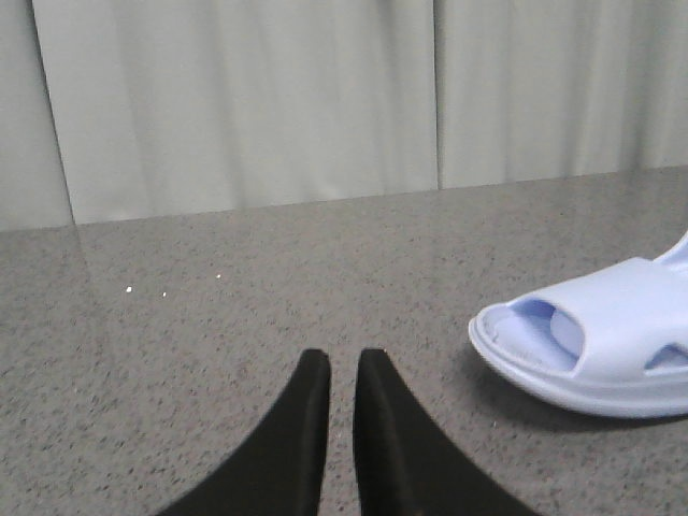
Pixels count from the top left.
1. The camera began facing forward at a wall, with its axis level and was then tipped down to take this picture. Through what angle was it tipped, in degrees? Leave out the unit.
24
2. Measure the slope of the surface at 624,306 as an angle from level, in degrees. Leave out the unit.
9
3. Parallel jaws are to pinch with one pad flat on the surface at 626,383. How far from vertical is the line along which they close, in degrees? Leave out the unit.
75
